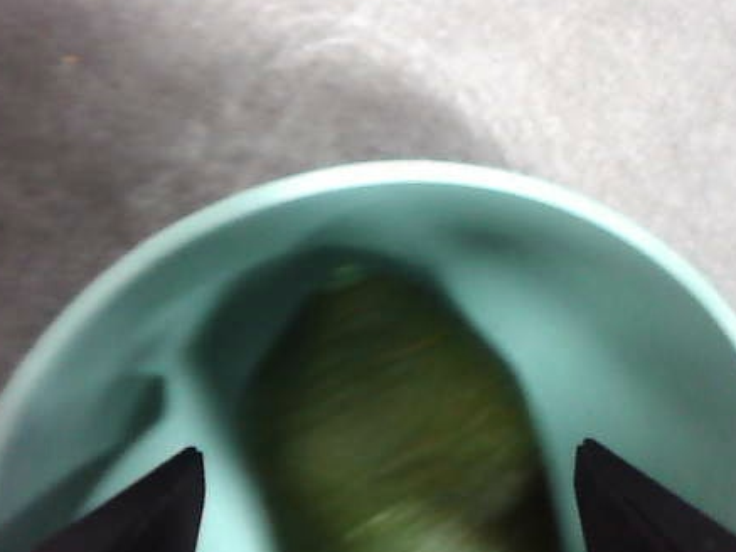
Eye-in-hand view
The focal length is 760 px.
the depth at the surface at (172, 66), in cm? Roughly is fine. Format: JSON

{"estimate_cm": 15}

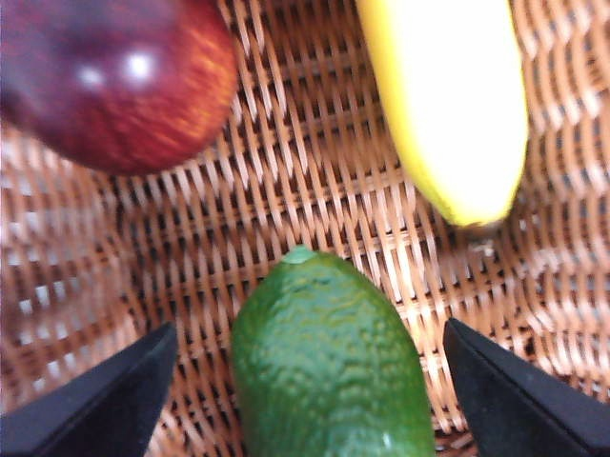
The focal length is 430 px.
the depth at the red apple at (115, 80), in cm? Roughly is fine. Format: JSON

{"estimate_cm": 10}

